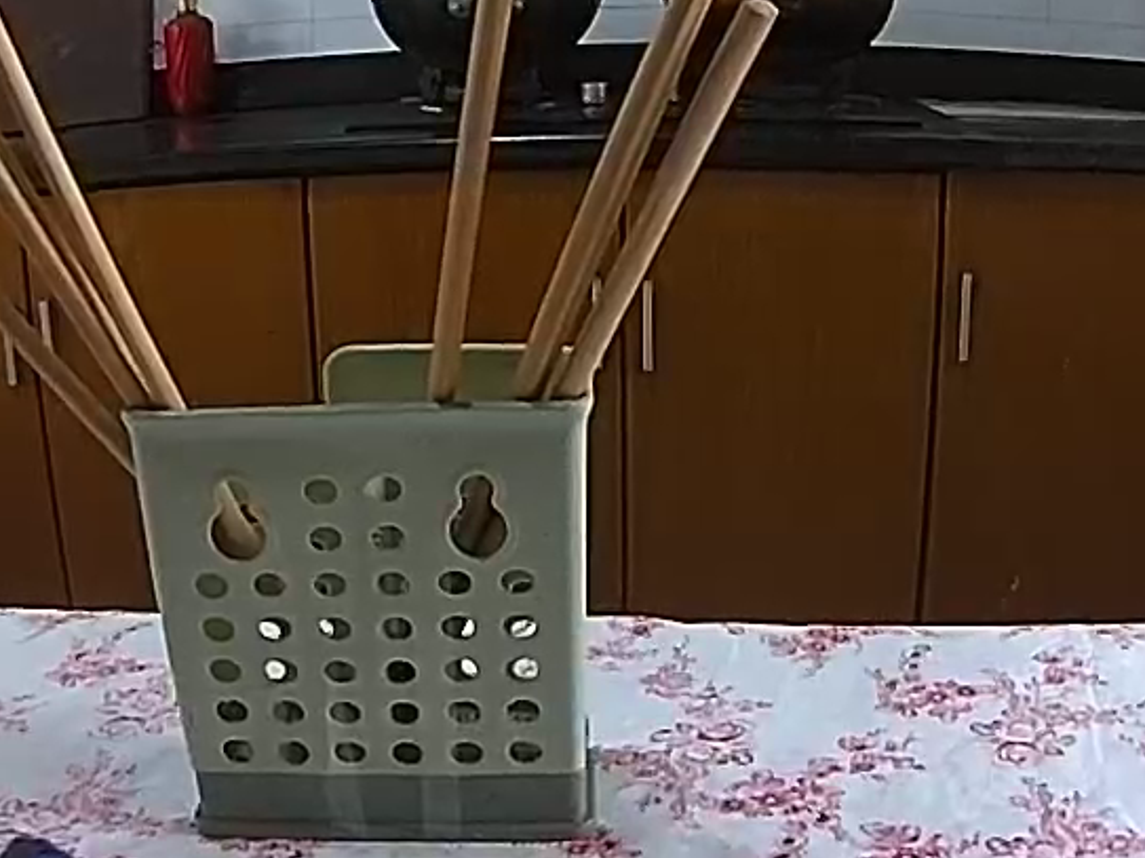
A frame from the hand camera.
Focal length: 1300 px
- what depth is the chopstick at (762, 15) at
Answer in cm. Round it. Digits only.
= 28
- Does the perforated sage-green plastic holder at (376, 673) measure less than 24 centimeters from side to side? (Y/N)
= Y
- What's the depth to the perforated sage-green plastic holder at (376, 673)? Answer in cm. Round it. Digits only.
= 37
